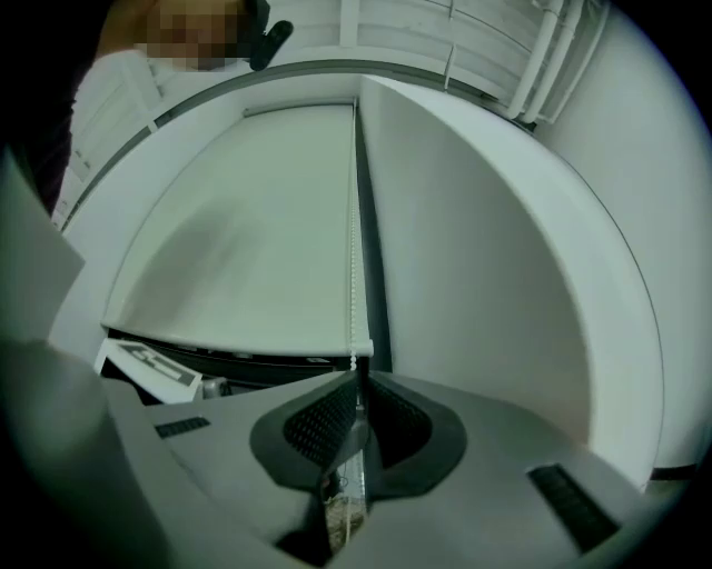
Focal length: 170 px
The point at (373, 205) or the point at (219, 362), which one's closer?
The point at (219, 362)

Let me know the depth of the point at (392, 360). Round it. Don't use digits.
Twenty-five centimetres

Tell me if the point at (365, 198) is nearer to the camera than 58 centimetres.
Yes

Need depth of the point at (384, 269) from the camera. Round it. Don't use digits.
Thirty-one centimetres

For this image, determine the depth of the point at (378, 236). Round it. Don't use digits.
Thirty-four centimetres

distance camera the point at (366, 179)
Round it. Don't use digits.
Forty-one centimetres

